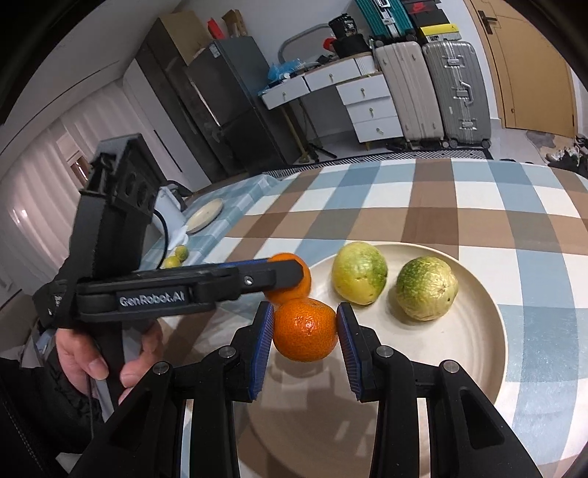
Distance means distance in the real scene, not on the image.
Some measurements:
what is distance between point [202, 185] and point [281, 117] -> About 1.71 m.
What is the direct line distance between point [349, 284] and point [278, 131]? -> About 2.01 m.
Distance, point [455, 119] to point [465, 283]? -> About 1.49 m.
Which is further into the scene, point [455, 119] or point [349, 284]? -> Point [455, 119].
Which one is more in the foreground, point [202, 185] or point [290, 124]? -> Point [290, 124].
